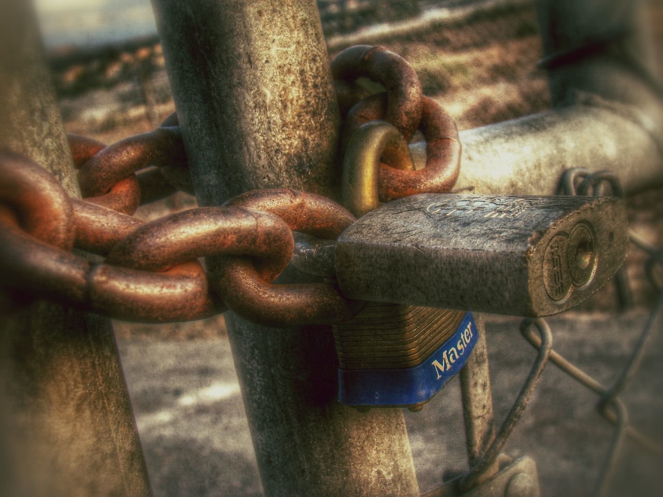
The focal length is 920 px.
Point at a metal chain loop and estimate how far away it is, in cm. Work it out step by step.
Pixel: (286, 295)
Edge pixels: (272, 324), (302, 192)
Apparent size = √((302 − 272)² + (324 − 192)²) = 135 px
Physical size ≈ 2.9 cm
Depth = focal length × physical size / apparent size = 920 × 2.9 / 135 = 19.8 cm
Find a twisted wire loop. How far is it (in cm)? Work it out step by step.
Pixel: (518, 401)
Edge pixels: (465, 490), (549, 326)
Apparent size = √((549 − 465)² + (490 − 326)²) = 184 px
Physical size ≈ 5.0 cm
Depth = focal length × physical size / apparent size = 920 × 5.0 / 184 = 25.0 cm
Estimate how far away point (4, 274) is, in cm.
16.1
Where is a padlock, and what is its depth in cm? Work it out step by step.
Pixel: (484, 252)
Edge pixels: (335, 258), (627, 246)
Apparent size = √((627 − 335)² + (258 − 246)²) = 292 px
Physical size ≈ 5.8 cm
Depth = focal length × physical size / apparent size = 920 × 5.8 / 292 = 18.3 cm
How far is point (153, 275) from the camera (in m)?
0.174
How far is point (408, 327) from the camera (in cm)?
21.1
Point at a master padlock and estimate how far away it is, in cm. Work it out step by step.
Pixel: (386, 328)
Edge pixels: (364, 125), (412, 409)
Apparent size = √((412 − 364)² + (409 − 125)²) = 288 px
Physical size ≈ 6.7 cm
Depth = focal length × physical size / apparent size = 920 × 6.7 / 288 = 21.4 cm
